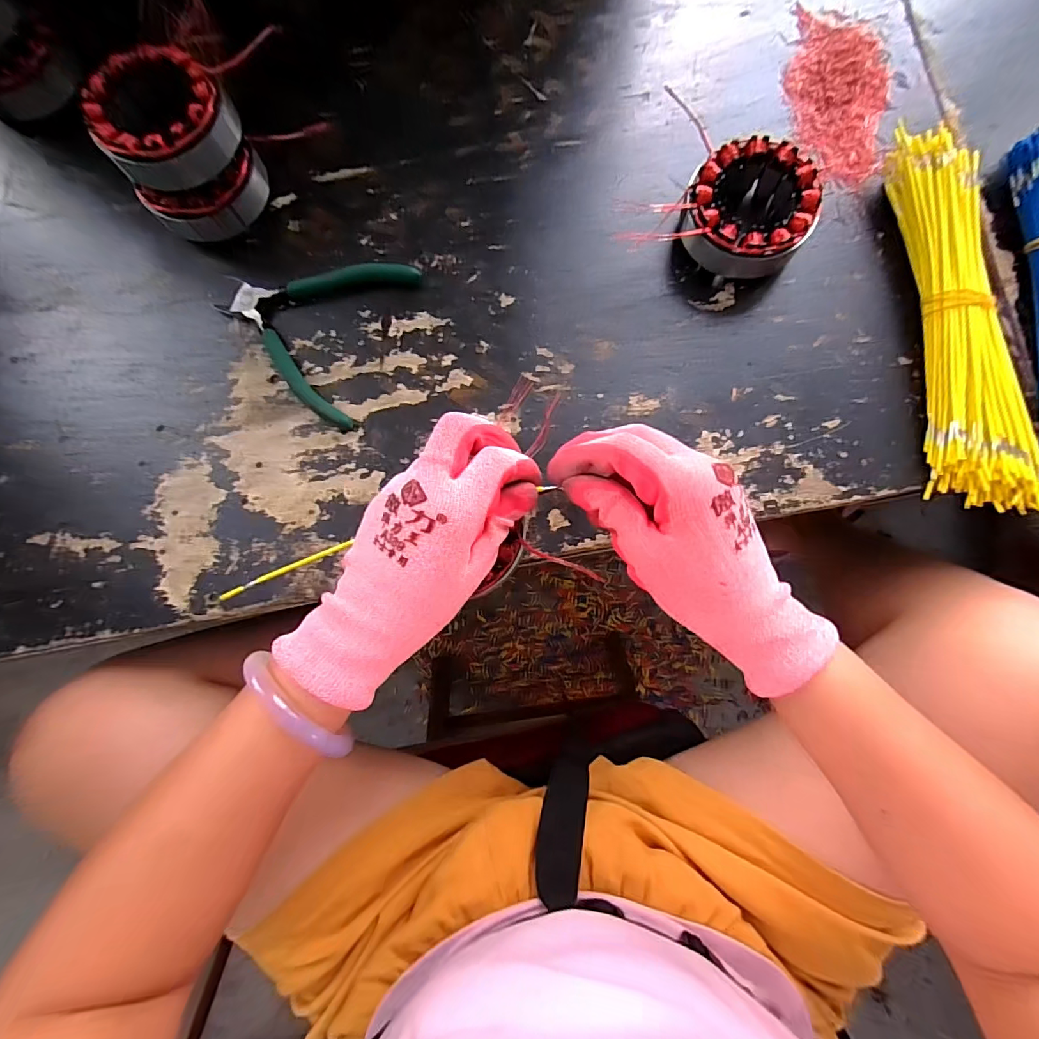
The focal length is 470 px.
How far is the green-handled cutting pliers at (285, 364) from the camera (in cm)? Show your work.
Opposite edges: (240, 286), (420, 286)
Actual size across the line of sight ~ 13.3 cm
Size in the image = 420 - 240 = 180 px
Depth = focal length * actual size / size in the image = 470 * 13.3 / 180 = 34.7 cm
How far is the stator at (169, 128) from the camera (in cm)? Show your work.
Opposite edges: (107, 58), (218, 177)
Actual size across the line of sight ~ 10.9 cm
Size in the image = sqrt((218 - 107)**2 + (177 - 58)**2) = 163 px
Depth = focal length * actual size / size in the image = 470 * 10.9 / 163 = 31.4 cm
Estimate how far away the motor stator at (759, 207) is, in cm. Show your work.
Opposite edges: (681, 210), (822, 210)
Actual size across the line of sight ~ 10.1 cm
Size in the image = 822 - 681 = 141 px
Depth = focal length * actual size / size in the image = 470 * 10.1 / 141 = 33.7 cm
